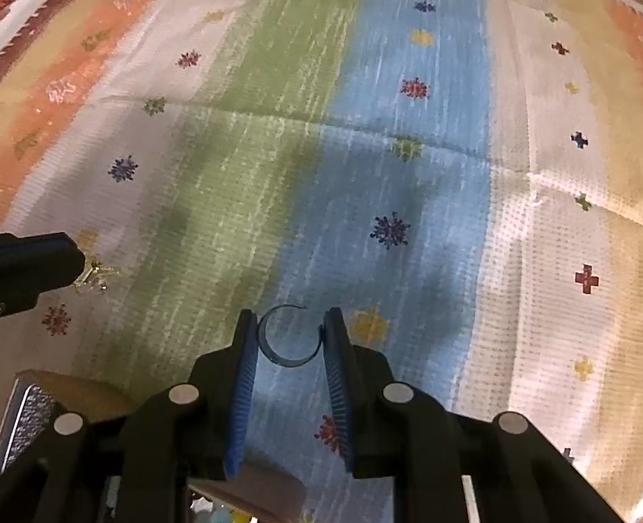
Prompt: pixel (x=269, y=327) further than 12 cm from cam
Response: Yes.

Prompt: Is the camera more than 10 cm away from pixel (x=520, y=453)?
Response: No.

Prompt: Assess if pixel (x=369, y=496) is at a larger distance from the camera than pixel (x=570, y=84).
Response: No.

Prompt: From the camera's point of view, how much farther is pixel (x=45, y=68) than pixel (x=268, y=258) in cm?
Response: 6.9 cm.

Prompt: Estimate the true distance between pixel (x=520, y=453) and pixel (x=45, y=68). Report lengths in cm.
Response: 47.6 cm.

Prompt: Tell me how far into the scene pixel (x=120, y=130) sits, measured from the camera. Report lengths in cm.
Response: 25.4 cm.

Prompt: If you stretched a string from pixel (x=268, y=258) straight to pixel (x=369, y=496), how long would it be in cm?
Response: 14.7 cm.

Prompt: How far would I have to move to get from pixel (x=269, y=327) to pixel (x=570, y=84) in a straight line in cm?
Response: 32.3 cm.

